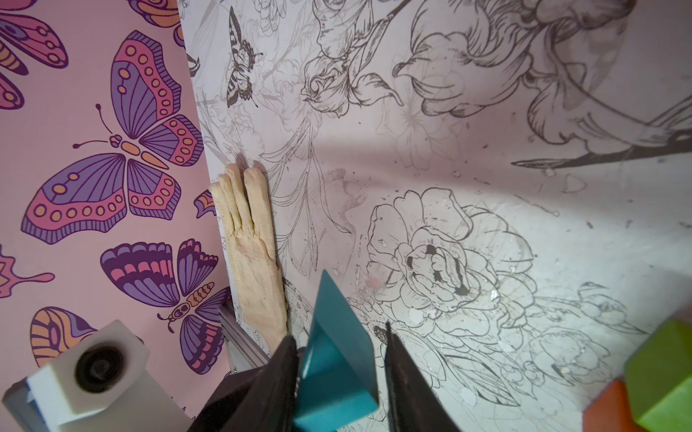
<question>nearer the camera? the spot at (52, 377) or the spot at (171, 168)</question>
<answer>The spot at (52, 377)</answer>
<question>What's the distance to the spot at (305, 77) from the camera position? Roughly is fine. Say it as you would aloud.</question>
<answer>Twenty centimetres</answer>
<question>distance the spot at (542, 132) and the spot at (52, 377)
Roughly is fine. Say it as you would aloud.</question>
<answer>Twenty-four centimetres</answer>
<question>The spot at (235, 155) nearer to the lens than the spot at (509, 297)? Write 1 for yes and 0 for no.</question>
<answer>0</answer>
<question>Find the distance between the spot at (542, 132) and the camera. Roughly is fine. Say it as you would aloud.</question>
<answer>Eleven centimetres</answer>
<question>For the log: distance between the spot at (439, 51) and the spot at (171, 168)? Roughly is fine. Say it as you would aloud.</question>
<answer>Forty-four centimetres</answer>
